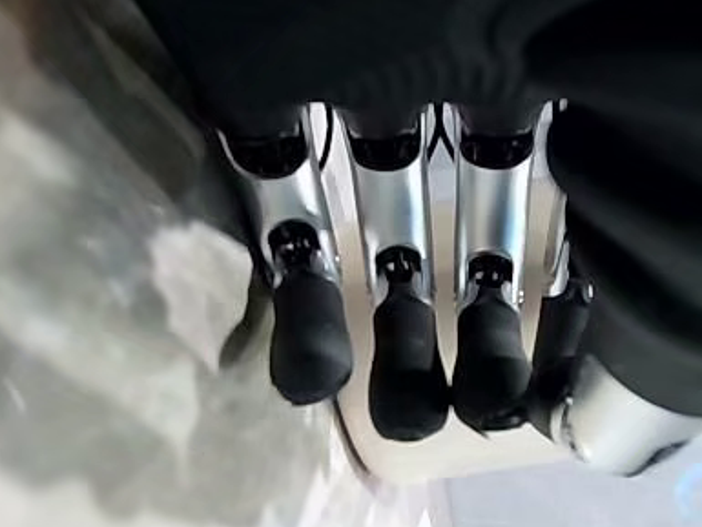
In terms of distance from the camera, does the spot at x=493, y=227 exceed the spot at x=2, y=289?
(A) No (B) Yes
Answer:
B
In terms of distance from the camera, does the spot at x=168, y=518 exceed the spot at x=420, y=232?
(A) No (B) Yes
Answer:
A
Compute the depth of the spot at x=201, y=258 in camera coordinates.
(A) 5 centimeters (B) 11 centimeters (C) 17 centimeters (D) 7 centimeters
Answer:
B
